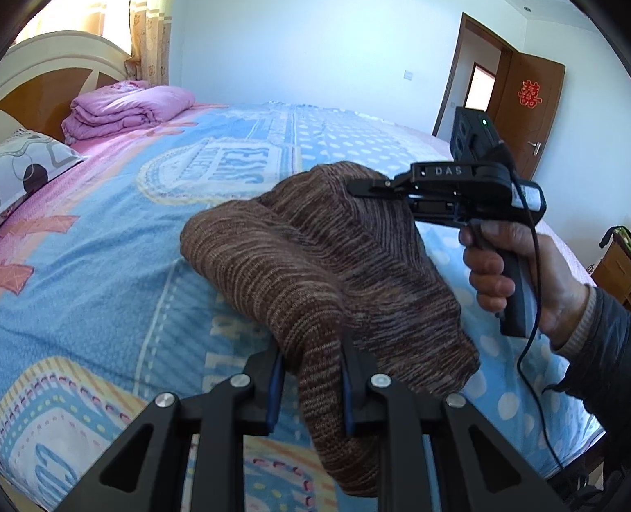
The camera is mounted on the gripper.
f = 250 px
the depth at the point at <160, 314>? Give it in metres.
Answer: 0.171 metres
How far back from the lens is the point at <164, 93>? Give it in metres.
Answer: 0.722 metres
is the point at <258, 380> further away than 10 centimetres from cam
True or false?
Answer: false
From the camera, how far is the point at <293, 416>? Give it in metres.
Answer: 0.141 metres
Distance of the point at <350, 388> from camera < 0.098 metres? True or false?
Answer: true
